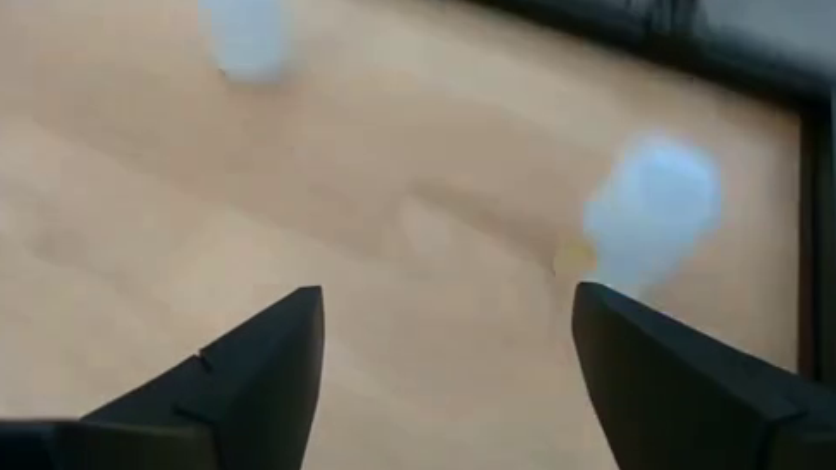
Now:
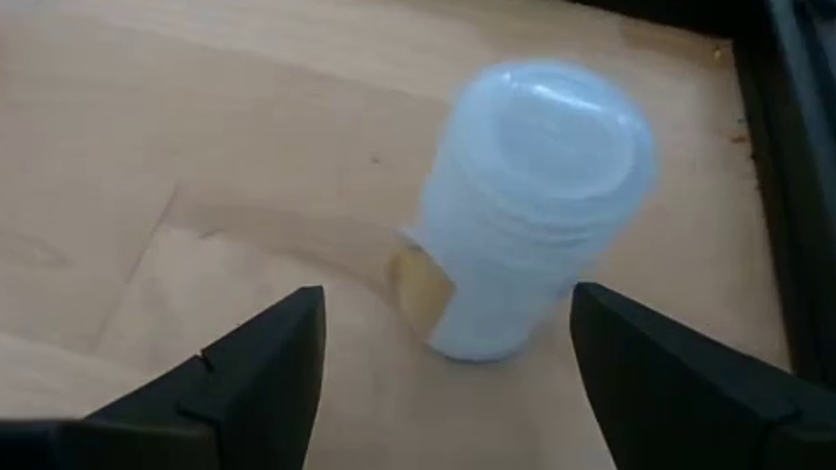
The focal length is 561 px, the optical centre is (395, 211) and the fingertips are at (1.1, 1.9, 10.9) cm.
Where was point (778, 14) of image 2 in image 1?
[834, 109]
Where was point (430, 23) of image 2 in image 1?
[584, 88]
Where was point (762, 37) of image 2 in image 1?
[821, 122]
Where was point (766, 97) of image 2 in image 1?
[817, 164]
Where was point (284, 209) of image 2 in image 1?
[480, 201]
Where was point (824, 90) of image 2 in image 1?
out of view
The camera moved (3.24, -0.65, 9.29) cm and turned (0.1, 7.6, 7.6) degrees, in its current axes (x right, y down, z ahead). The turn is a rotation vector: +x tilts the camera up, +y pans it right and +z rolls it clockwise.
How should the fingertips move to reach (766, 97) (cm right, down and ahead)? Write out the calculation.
In image 1: (817, 164)
Lens distortion: small
Corrected for the turn = (817, 164) rotated by (-0.1, -7.6, -7.6) degrees = (702, 123)
Parallax in x = 702 - 766 = -64 px
Pixels from centre = 702 - 395 = 307 px
Depth = (focal length * move right - pixels from centre * move ahead) / parallax = (561 * 3.24 - 307 * 9.29) / (-64) = (1817.64 - 2852.03) / (-64) = -1034.39 / (-64) = 16.2 cm
Right of the camera: about 10.9 cm
Down from the camera: about -3.3 cm
Offset = (right, down, depth) - fingertips = (10.9, -3.3, 16.2) - (1.1, 1.9, 10.9) = (9.8, -5.2, 5.3) cm
Would closing now pinch that exact spot? no
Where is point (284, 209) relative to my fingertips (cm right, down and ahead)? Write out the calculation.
In image 1: (480, 201)
Lens distortion: small
Corrected for the turn = (480, 201) rotated by (-0.1, -7.6, -7.6) degrees = (403, 196)
Parallax in x = 403 - 284 = 119 px
Pixels from centre = 403 - 395 = 8 px
Depth = (focal length * move right - pixels from centre * move ahead) / parallax = (561 * 3.24 - 8 * 9.29) / 119 = (1817.64 - 74.32) / 119 = 1743.32 / 119 = 14.6 cm
Right of the camera = (x - centre x) * depth / focal length = (284 - 395) * 14.6 / 561 = -2.9 cm
Down from the camera = (y - centre y) * depth / focal length = (209 - 211) * 14.6 / 561 = -0.1 cm
Offset = (right, down, depth) - fingertips = (-2.9, -0.1, 14.6) - (1.1, 1.9, 10.9) = (-4.0, -2.0, 3.7) cm
Would closing now pinch that exact spot? no
